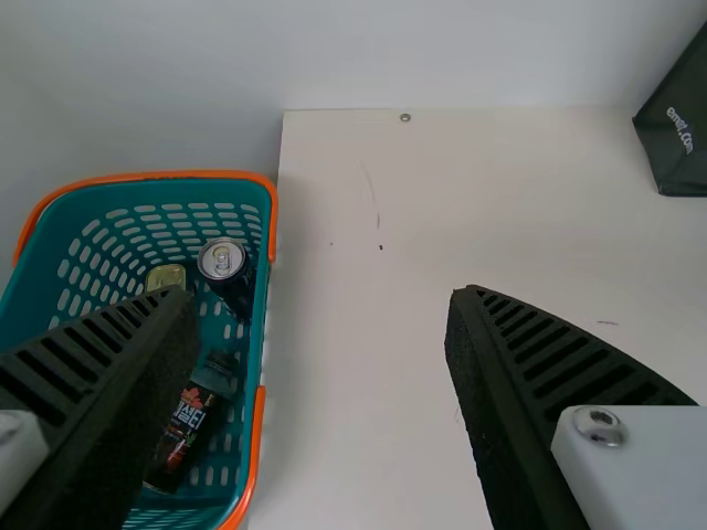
> Along the viewing direction, how far away is the basket at (257, 320)? Report lengths in cm.
The basket at (257, 320) lies at roughly 39.6 centimetres from the camera.
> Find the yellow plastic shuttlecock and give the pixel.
This photo doesn't show any yellow plastic shuttlecock.
> Checking: how far is the point at (654, 226) from the point at (57, 64)? Report lengths in cm.
The estimated distance from the point at (57, 64) to the point at (654, 226) is 75.5 centimetres.
> Find the distance between the point at (578, 22) and the camera. Report lengths in cm.
The range from the camera to the point at (578, 22) is 49.7 centimetres.
